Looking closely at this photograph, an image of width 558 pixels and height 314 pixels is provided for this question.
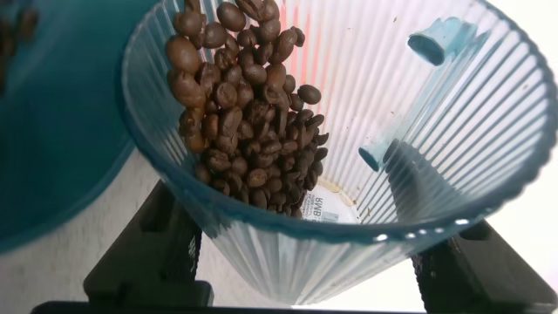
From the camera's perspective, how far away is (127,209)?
0.233 m

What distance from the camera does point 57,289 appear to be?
189 millimetres

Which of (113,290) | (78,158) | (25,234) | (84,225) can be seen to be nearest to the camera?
(113,290)

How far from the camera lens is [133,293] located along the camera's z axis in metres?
0.063

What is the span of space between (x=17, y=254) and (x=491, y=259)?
0.763 ft

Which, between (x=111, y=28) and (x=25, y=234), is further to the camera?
(x=111, y=28)

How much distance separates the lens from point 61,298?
0.190 m

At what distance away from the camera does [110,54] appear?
163 mm

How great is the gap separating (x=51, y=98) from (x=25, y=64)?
2.5 cm

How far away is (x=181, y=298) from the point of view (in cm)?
6.3

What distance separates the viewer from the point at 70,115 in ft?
0.477

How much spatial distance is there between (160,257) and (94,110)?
0.368 feet

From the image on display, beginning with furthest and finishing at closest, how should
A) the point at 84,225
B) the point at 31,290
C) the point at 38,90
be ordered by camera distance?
the point at 84,225 > the point at 31,290 > the point at 38,90

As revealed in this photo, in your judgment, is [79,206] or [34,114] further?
[34,114]

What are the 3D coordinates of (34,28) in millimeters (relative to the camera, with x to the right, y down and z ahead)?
(-136, -74, 157)

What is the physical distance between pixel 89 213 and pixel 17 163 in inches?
3.36

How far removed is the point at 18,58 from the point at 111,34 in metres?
0.048

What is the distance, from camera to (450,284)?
0.079 m

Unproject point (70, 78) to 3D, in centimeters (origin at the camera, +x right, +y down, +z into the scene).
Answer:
(-11.6, -4.5, 15.7)

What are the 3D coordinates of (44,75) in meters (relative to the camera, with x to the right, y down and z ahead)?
(-0.130, -0.047, 0.157)

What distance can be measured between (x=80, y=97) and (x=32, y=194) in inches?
2.31

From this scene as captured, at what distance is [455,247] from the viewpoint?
79 mm

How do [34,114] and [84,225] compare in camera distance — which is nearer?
[34,114]
